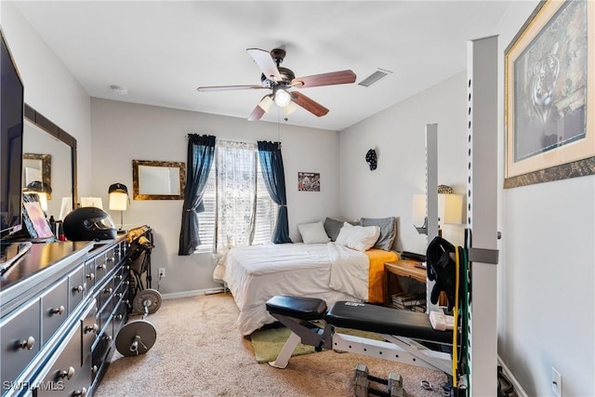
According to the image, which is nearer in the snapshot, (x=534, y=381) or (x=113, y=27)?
(x=534, y=381)

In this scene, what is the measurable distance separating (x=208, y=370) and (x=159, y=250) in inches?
82.7

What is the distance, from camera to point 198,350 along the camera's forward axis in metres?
2.31

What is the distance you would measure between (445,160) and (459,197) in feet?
1.79

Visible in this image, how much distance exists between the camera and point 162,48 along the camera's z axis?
2262 millimetres

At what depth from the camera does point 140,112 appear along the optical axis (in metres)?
3.56

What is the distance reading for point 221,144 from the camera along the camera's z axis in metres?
4.00

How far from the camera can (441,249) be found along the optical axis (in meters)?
1.15

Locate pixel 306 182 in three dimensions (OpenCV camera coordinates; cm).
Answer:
(16, -28, 464)

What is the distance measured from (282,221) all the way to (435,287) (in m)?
3.27

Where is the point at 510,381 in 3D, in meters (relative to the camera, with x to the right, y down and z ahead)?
(1.43, 1.23, 1.76)

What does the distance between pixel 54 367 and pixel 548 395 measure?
93.1 inches

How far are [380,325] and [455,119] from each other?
89.6 inches

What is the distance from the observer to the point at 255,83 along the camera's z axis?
2912 mm

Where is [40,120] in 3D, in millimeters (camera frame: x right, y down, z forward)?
(-1988, -604, 2025)

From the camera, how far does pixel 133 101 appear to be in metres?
3.48

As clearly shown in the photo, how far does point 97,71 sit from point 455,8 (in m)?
3.22

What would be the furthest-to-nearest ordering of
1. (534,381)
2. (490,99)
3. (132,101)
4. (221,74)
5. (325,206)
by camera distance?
(325,206), (132,101), (221,74), (534,381), (490,99)

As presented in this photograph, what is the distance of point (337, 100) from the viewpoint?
349cm

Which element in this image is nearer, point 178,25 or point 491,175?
point 491,175

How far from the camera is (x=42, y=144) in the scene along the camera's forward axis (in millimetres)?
2062

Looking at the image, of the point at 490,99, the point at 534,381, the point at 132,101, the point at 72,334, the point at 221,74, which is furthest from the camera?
the point at 132,101

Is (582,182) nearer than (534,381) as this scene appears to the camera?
Yes
